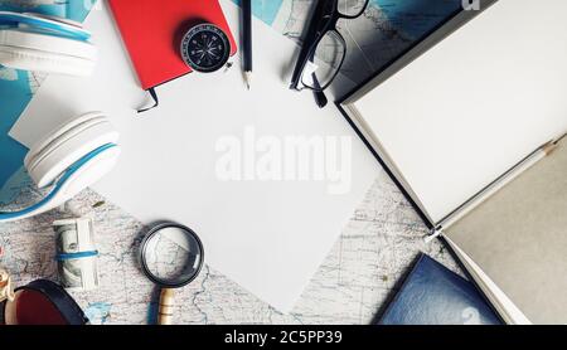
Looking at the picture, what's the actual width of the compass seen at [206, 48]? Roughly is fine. about 5 centimetres
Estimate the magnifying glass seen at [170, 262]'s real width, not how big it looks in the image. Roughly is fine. about 6 centimetres
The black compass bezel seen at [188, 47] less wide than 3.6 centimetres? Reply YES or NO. NO
